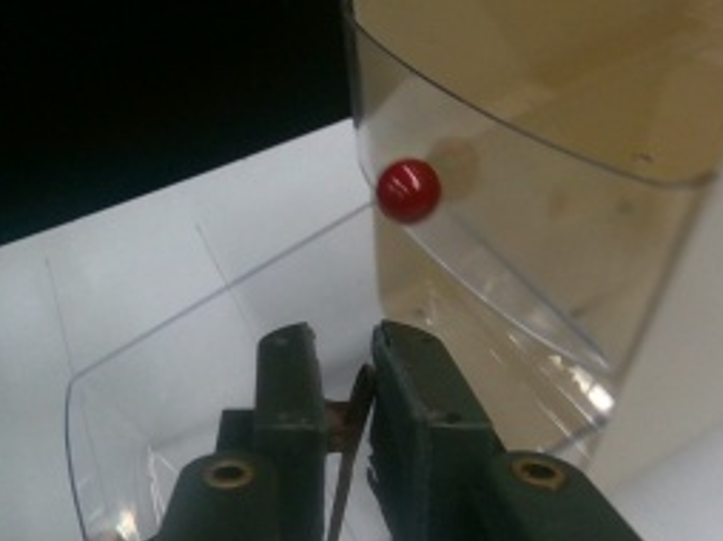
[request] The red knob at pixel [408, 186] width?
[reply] 1.6 cm
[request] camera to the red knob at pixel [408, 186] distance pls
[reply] 15.9 cm
